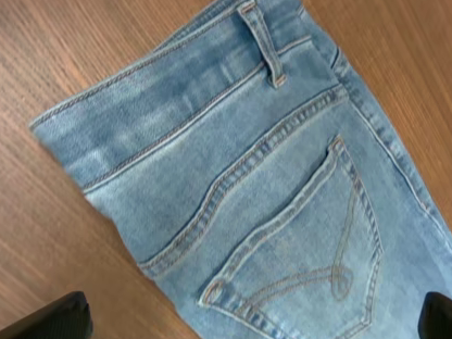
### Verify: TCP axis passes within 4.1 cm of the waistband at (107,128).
no

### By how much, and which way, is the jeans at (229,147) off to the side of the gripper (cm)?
Roughly 1.9 cm to the left.

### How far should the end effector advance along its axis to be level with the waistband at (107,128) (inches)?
4.8 in forward.

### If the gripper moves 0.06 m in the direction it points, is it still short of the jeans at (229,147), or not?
yes

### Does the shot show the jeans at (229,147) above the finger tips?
Yes.

